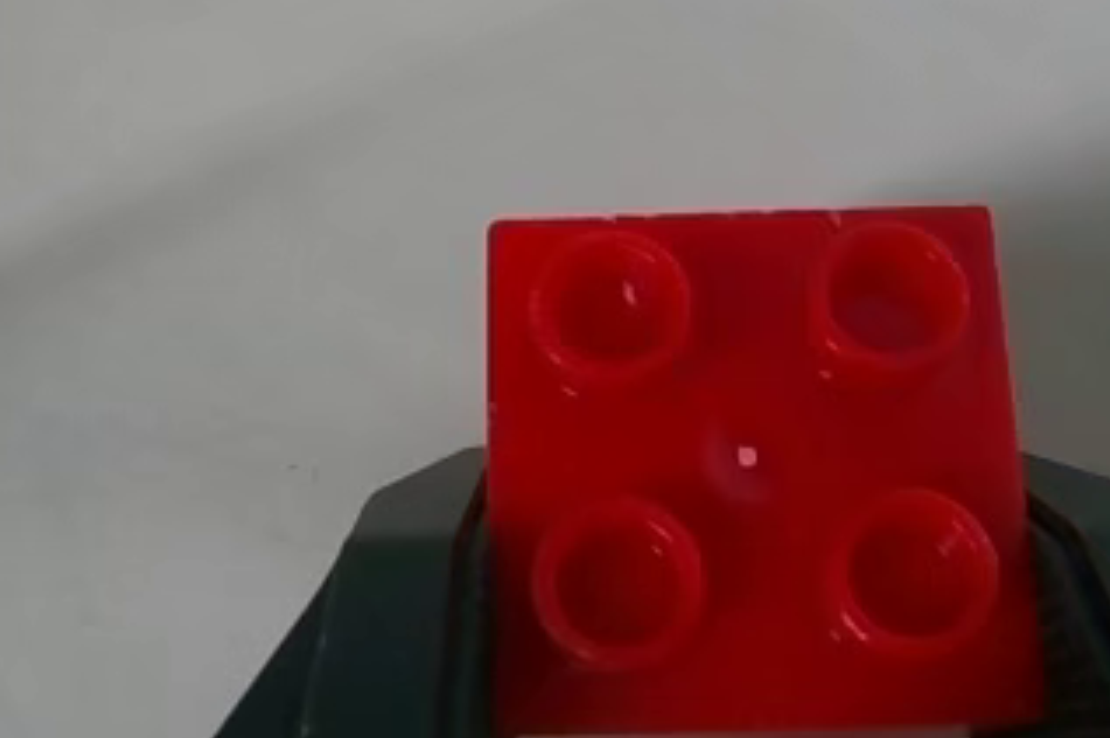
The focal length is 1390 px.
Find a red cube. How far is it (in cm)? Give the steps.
Position in the image: (754, 480)
Endpoints: (492, 483), (1020, 468)
Apparent size = sqrt((1020 - 492)^2 + (483 - 468)^2) = 528 px
Physical size ≈ 3.0 cm
Distance from the camera = focal length * physical size / apparent size = 1390 * 3.0 / 528 = 7.9 cm
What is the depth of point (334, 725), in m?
0.06
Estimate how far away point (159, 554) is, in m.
0.11
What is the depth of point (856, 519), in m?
0.07
